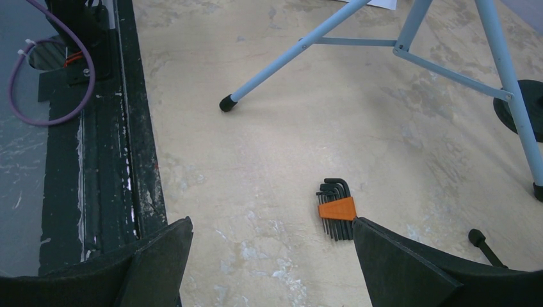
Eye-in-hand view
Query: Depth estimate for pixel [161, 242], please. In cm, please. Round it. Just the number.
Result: 11
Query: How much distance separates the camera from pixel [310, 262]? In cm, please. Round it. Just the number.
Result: 33
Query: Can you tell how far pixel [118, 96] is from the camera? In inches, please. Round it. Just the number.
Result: 18
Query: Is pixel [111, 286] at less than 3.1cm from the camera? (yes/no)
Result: no
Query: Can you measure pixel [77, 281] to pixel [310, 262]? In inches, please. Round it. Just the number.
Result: 12
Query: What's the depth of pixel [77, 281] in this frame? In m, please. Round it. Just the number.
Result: 0.06
